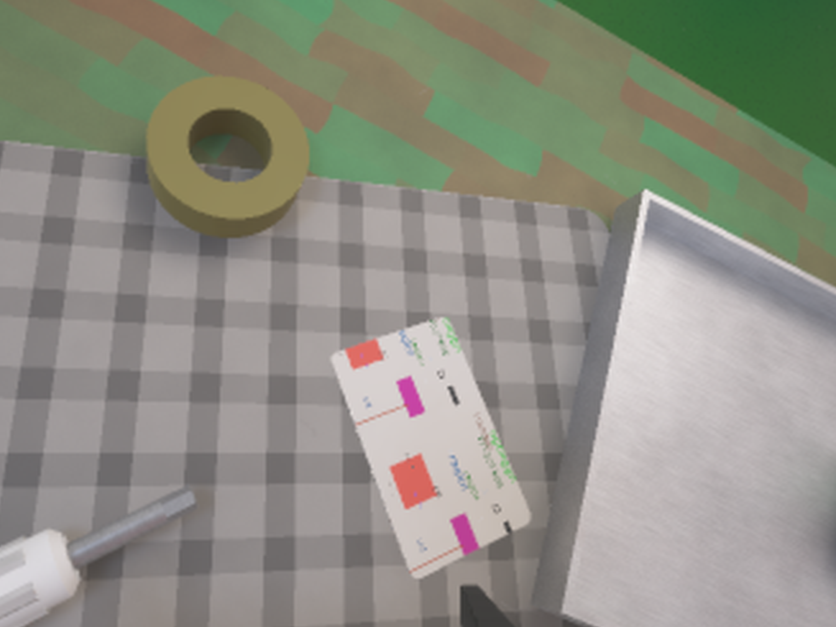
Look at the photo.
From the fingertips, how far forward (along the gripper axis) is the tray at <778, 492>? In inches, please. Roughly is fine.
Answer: 6 in
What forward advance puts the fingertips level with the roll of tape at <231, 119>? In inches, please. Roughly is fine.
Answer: 5 in
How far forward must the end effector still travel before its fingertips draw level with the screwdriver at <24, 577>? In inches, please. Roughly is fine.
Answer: 2 in
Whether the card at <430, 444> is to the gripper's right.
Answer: yes
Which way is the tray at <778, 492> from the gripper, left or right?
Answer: right
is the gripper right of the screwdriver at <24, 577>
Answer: yes
